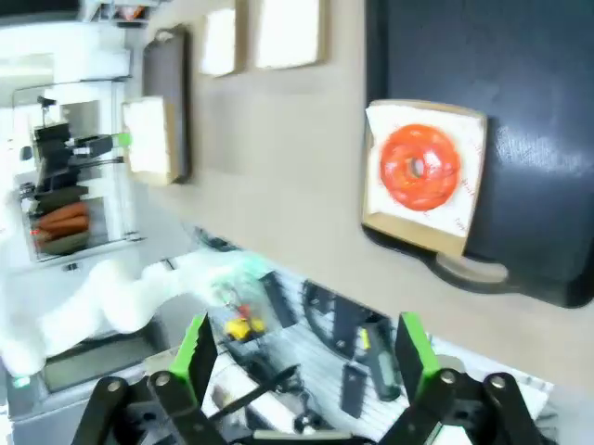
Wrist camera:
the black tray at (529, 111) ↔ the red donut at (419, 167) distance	129 millimeters
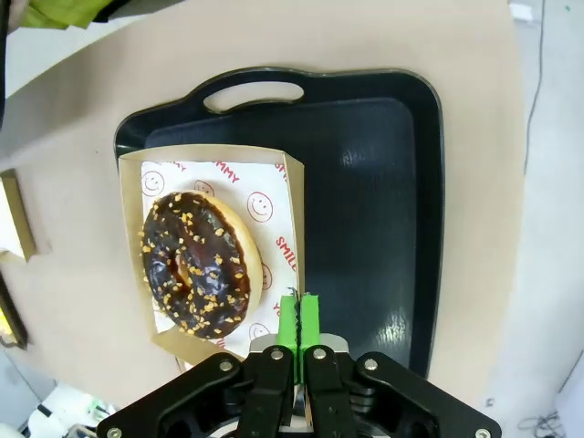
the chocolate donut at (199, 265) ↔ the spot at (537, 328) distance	1530 millimeters
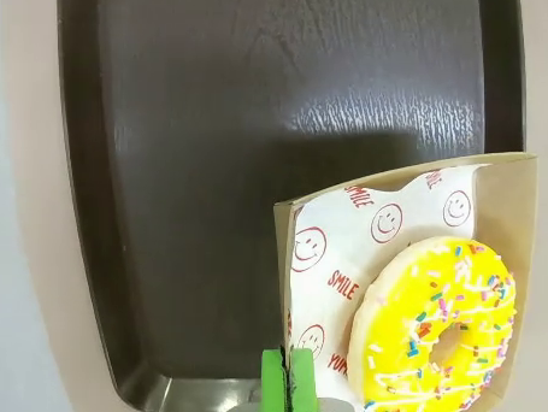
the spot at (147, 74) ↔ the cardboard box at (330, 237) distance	185 millimeters
